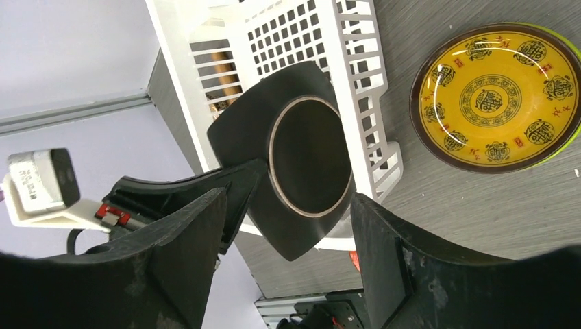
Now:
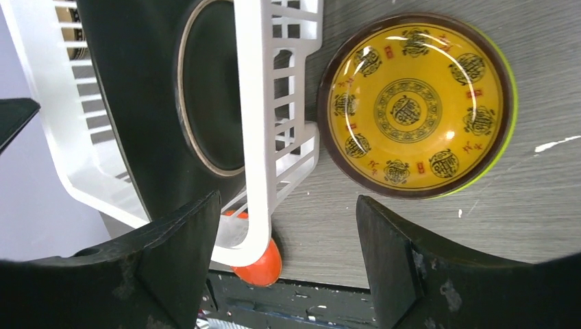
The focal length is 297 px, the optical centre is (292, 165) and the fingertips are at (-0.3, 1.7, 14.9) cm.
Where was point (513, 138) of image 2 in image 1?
out of view
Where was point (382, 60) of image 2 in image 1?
[455, 70]
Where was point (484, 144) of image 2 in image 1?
[571, 105]
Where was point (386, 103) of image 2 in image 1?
[469, 100]
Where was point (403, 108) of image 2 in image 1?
[485, 99]
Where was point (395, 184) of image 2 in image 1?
[499, 161]
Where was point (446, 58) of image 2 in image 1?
[508, 52]
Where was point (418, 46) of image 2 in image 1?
[481, 50]
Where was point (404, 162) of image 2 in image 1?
[502, 142]
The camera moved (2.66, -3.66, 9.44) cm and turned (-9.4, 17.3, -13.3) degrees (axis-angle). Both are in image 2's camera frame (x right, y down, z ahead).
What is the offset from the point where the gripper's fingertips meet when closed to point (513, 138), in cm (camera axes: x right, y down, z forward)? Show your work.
Same point in image 1: out of view, so can't triangulate
Depth by eye ≈ 23.0 cm
Right of the camera ≈ 17.4 cm
Down from the camera ≈ -2.1 cm
From the fingertips = (right, down, depth) − fingertips = (17.4, -2.1, 23.0) − (-0.3, 1.7, 14.9) = (17.7, -3.8, 8.1) cm
Between the fingers? no
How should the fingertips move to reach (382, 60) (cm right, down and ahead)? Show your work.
Same point in image 1: (455, 70)
Lens distortion: small
Without the rotation = (455, 70) rotated by (9.4, -17.3, 13.3) degrees = (379, 57)
Shift in x = 379 − 382 = -3 px, too small to triangulate
Depth by eye ≈ 24.6 cm
Right of the camera = (x − centre x) × depth ÷ focal length = (382 − 292) × 24.6 ÷ 297 = 7.5 cm
Down from the camera = (y − centre y) × depth ÷ focal length = (60 − 165) × 24.6 ÷ 297 = -8.7 cm
From the fingertips = (right, down, depth) − fingertips = (7.5, -8.7, 24.6) − (-0.3, 1.7, 14.9) = (7.8, -10.4, 9.7) cm
Between the fingers? no
